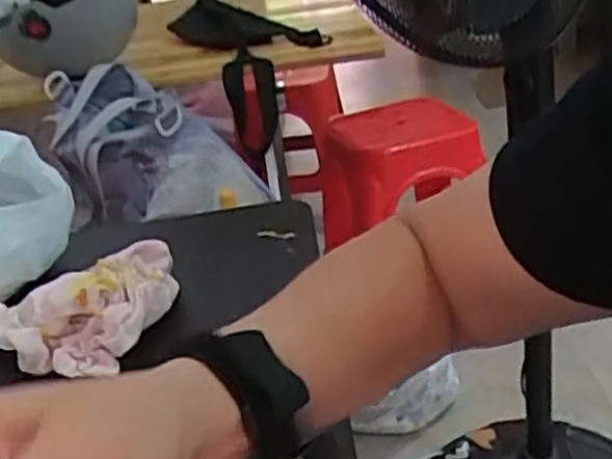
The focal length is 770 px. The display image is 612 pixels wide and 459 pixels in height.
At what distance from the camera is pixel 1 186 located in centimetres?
79.8

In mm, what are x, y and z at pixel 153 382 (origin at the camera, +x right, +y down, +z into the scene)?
(-52, 52, 263)

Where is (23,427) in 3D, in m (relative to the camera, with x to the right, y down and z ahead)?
(-0.079, 0.055, 0.218)

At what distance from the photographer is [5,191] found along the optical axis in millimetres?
809

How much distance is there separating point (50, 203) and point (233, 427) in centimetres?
42.5

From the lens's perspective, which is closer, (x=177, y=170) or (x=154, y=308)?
(x=154, y=308)

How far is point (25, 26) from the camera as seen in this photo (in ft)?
4.176

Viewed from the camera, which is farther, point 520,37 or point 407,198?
point 407,198

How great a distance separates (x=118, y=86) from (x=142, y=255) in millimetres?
601

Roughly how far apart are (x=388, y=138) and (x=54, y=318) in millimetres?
1183

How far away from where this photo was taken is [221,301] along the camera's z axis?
70.2cm

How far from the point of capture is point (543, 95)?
3.255 feet

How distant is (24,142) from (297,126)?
1.837 meters

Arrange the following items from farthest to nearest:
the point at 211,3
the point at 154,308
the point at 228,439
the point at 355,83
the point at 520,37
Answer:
the point at 355,83 > the point at 211,3 > the point at 520,37 > the point at 154,308 > the point at 228,439

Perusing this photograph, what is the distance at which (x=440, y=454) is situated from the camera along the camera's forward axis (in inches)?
56.34

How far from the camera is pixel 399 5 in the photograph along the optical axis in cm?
95.3

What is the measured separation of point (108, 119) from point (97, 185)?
0.088 m

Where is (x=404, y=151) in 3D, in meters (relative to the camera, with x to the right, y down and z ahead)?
(0.214, -0.170, 1.668)

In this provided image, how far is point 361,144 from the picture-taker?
1.628 m

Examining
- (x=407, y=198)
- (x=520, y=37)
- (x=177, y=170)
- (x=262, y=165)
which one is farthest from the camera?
(x=407, y=198)

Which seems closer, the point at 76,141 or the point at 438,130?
the point at 76,141

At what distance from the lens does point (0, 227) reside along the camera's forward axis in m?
0.624

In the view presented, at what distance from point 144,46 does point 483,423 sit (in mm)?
948
